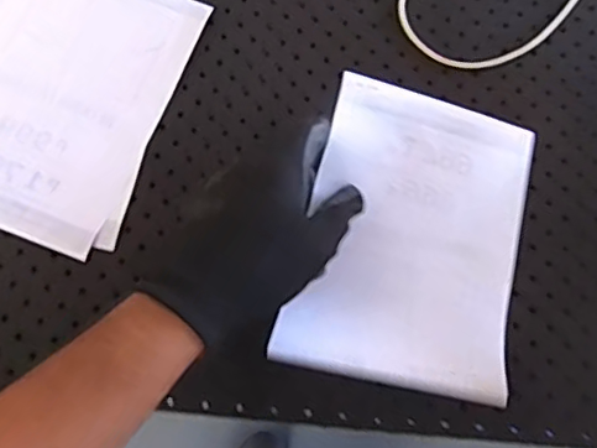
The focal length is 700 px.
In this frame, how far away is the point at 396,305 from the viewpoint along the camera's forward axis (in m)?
0.453

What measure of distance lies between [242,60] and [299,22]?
0.054m

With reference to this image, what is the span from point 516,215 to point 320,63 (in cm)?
18.5

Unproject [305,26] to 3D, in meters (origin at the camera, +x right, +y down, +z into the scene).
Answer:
(0.007, -0.153, 0.537)

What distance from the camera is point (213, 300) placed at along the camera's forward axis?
1.367 ft

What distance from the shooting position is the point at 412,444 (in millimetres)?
1374

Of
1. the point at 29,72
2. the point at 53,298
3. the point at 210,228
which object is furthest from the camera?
the point at 29,72

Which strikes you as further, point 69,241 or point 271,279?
point 69,241

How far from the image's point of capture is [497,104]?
1.675 ft

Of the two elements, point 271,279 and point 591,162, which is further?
point 591,162

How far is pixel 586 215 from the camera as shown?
1.552 feet

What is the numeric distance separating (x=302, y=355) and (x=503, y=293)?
146 millimetres

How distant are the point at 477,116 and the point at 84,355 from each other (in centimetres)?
30.5

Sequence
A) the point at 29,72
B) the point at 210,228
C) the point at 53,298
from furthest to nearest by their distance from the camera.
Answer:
the point at 29,72, the point at 53,298, the point at 210,228

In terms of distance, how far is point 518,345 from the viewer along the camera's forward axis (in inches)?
17.94

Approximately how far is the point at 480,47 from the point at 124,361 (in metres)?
0.344

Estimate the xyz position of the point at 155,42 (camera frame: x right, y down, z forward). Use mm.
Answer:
(-107, -137, 535)

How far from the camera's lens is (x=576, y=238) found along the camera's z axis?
468 mm

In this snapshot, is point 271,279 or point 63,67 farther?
point 63,67

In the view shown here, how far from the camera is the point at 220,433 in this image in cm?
141.7

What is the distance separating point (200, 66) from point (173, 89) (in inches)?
1.06

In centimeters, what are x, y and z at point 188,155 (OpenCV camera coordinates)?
(-7.7, -5.0, 50.8)

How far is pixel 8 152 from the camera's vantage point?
51.1 cm
